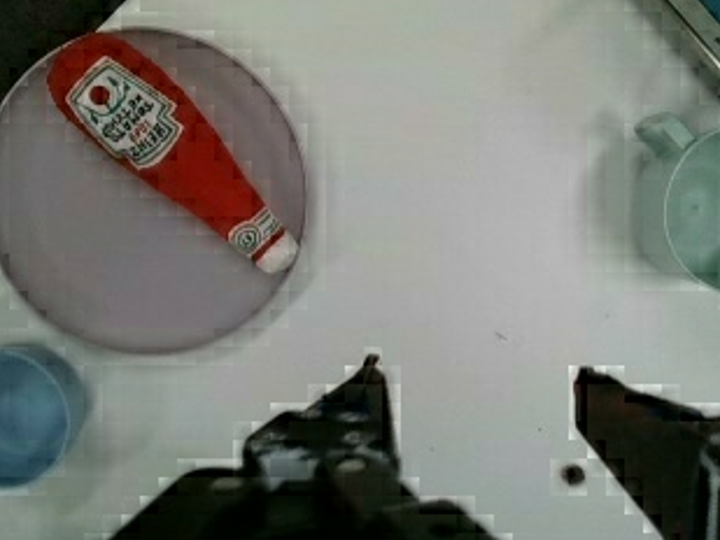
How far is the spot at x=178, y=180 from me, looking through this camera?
50.8 cm
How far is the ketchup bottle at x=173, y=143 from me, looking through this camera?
50.4 cm
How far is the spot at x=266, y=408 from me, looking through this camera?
55.6 cm
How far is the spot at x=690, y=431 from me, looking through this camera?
13.8 cm
